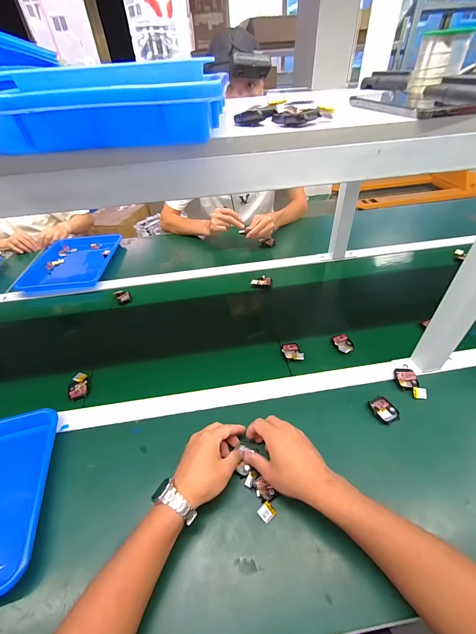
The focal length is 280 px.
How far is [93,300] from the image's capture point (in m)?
1.405

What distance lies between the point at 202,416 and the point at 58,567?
261mm

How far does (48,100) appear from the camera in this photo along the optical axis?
223mm

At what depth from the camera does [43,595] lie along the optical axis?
1.124 ft

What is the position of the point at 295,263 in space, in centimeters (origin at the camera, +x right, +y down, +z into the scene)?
(18.1, -16.9, 87.7)

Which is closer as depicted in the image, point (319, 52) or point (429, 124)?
point (429, 124)

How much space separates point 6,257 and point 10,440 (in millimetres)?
763

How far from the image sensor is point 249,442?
45.8 cm

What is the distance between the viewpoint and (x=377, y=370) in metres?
0.541

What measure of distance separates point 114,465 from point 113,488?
0.034 m

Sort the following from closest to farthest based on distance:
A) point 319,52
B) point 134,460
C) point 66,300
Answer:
point 134,460 → point 66,300 → point 319,52

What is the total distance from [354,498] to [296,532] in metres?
0.099

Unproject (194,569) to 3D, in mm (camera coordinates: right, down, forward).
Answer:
(-55, 320, 355)

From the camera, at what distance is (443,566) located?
29.1 centimetres

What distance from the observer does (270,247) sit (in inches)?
36.74

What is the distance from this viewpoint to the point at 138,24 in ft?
1.334

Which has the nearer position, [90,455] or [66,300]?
[90,455]

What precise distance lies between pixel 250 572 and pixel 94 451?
0.957ft

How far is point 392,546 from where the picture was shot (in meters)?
0.303

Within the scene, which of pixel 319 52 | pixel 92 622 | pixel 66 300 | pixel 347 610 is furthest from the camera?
pixel 319 52

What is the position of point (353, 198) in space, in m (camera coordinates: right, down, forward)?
(0.301, -0.309, 0.731)

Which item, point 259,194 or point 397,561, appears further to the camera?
point 259,194

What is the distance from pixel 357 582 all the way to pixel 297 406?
9.35 inches
